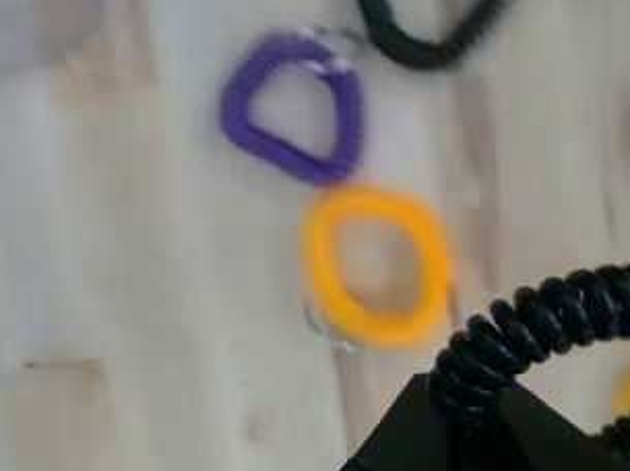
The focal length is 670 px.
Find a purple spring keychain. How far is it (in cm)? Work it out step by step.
Pixel: (292, 48)
Opposite edges: (237, 68), (364, 137)
Size in the image = sqrt((364 - 237)**2 + (137 - 68)**2) = 145 px
True size ~ 4.9 cm
Distance = focal length * true size / size in the image = 670 * 4.9 / 145 = 22.6 cm
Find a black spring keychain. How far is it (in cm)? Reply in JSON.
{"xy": [420, 54], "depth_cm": 21.4}
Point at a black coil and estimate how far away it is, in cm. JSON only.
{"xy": [612, 302], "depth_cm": 9.7}
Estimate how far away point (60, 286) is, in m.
0.248
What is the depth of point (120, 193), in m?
0.239
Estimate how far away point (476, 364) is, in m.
0.095
